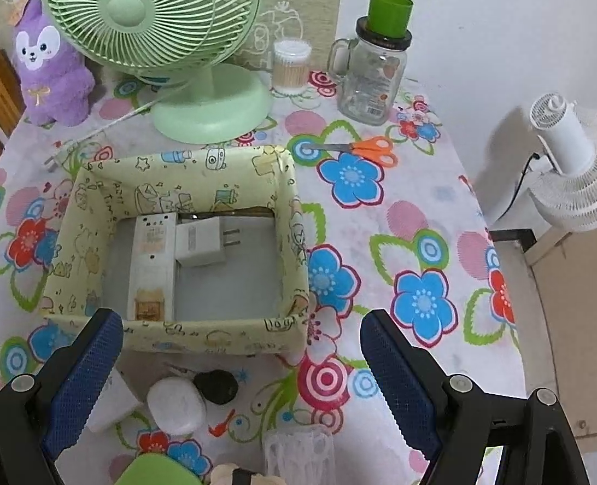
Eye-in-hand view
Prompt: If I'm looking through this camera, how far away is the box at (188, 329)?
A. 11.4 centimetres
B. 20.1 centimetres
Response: B

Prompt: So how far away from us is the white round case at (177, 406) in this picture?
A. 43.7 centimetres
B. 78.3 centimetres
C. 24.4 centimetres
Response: C

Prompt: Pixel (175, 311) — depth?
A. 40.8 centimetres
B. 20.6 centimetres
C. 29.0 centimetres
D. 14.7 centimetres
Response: C

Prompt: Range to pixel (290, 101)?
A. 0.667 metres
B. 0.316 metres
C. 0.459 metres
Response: C

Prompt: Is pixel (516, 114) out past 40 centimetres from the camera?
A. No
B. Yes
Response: B

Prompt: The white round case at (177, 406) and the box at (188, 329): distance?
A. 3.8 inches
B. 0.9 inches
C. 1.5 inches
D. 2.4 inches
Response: A

